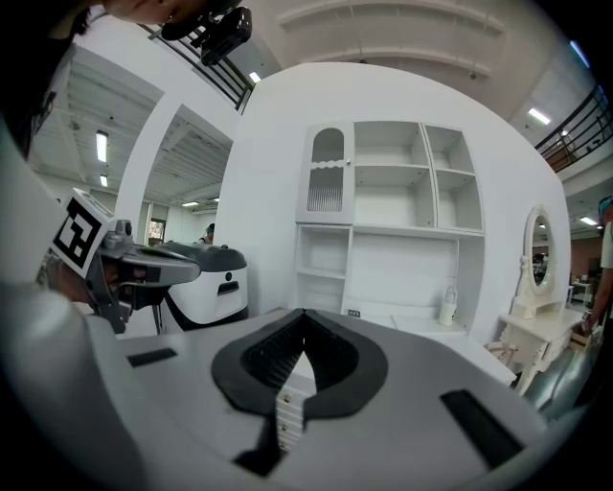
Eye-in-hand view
Query: How far away does the cabinet door seen at (326, 184) sit from the point where this was shot?
a. 0.40 metres b. 0.72 metres
Result: b. 0.72 metres
Query: Based on this photo, what's the distance between the cabinet door seen at (326, 184) and pixel (272, 155)?
a. 1.14 metres b. 0.80 metres
Result: b. 0.80 metres
Query: Which of these two is further from the camera: pixel (272, 155), pixel (208, 198)?
a. pixel (208, 198) b. pixel (272, 155)
Result: a. pixel (208, 198)
Query: Pixel (240, 241) — depth?
a. 1.84 metres b. 0.85 metres c. 1.25 metres
Result: c. 1.25 metres
Query: Looking at this photo, what's the depth of pixel (177, 191)?
a. 3.43 metres b. 1.90 metres c. 6.18 metres d. 1.06 metres
Result: a. 3.43 metres
Query: What's the camera depth reading for pixel (239, 237)?
a. 1.26 metres b. 2.07 metres
Result: a. 1.26 metres
Query: Need depth of pixel (215, 146) from the camera.
a. 0.98 metres b. 0.55 metres c. 1.73 metres d. 0.31 metres
Result: c. 1.73 metres
Query: Compute the depth of pixel (344, 305) in camera coordinates.
a. 1.06 metres b. 0.66 metres
Result: b. 0.66 metres
